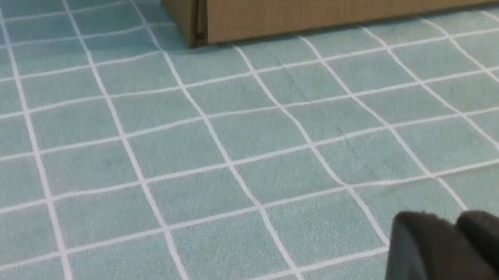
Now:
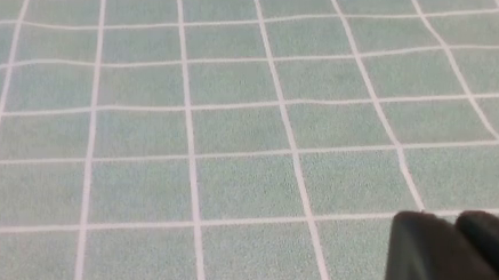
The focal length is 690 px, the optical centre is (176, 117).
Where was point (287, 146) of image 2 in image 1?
[55, 248]
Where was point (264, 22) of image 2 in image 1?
[29, 113]
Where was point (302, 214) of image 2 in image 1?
out of view
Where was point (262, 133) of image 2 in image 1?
[29, 237]
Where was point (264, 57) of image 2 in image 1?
[30, 152]
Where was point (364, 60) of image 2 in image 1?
[131, 140]
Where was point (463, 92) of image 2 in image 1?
[223, 160]
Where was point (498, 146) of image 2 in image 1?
[257, 212]
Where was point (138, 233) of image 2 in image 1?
out of view
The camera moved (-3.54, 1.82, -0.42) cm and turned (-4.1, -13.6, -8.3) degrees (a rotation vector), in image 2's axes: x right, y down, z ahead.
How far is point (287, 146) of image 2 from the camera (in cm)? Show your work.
Match in image 1: (55, 248)
Lens distortion: small
Without the rotation = (55, 248) rotated by (4.1, 13.6, 8.3) degrees = (206, 189)
Disparity in x = 206 - 287 = -81 px
Pixels from centre = 206 - 176 = 30 px
Depth = (focal length · move right - pixels from centre · move ahead) / disparity = (690 · (-3.54) - 30 · (-0.42)) / (-81) = (-2442.6 - (-12.6)) / (-81) = -2430 / (-81) = 30.0 cm
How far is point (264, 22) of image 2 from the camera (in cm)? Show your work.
Match in image 1: (29, 113)
Lens distortion: small
Without the rotation = (29, 113) rotated by (4.1, 13.6, 8.3) degrees = (200, 55)
Disparity in x = 200 - 264 = -64 px
Pixels from centre = 200 - 176 = 24 px
Depth = (focal length · move right - pixels from centre · move ahead) / disparity = (690 · (-3.54) - 24 · (-0.42)) / (-64) = (-2442.6 - (-10.08)) / (-64) = -2432.52 / (-64) = 38.0 cm
